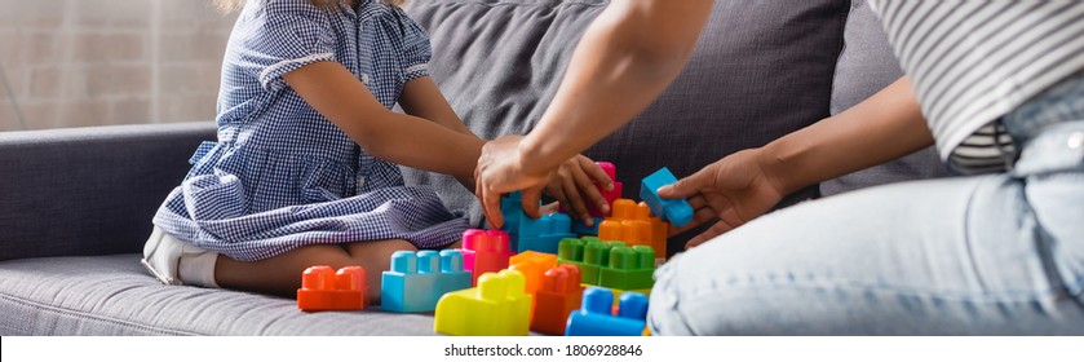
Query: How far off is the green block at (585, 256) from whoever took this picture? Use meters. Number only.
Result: 1.82
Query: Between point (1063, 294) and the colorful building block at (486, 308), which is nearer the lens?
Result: point (1063, 294)
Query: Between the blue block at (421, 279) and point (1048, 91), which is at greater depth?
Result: blue block at (421, 279)
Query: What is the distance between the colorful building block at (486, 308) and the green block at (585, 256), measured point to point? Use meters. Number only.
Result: 0.22
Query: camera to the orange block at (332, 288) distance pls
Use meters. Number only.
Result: 1.77
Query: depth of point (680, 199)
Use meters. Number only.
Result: 1.90
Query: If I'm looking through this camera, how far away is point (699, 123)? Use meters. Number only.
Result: 1.99
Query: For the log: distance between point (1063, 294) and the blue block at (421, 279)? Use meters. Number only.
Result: 0.63
